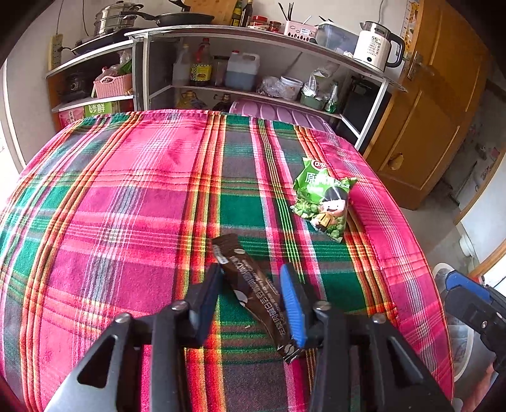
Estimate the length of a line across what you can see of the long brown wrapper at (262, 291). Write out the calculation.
True size ≈ 2.2 cm
Edges: (243, 306), (273, 284)
Size in the image = √((273 − 243)² + (306 − 284)²) = 37 px
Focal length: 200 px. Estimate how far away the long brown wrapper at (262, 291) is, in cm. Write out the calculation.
Distance = focal length × true size ÷ size in the image = 200 × 2.2 ÷ 37 = 11.9 cm
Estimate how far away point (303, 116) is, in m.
0.93
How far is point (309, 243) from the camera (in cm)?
15.5
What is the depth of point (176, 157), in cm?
19.7
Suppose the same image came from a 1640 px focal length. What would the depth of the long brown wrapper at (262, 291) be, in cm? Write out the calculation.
Distance = focal length × true size ÷ size in the image = 1640 × 2.2 ÷ 37 = 97.5 cm
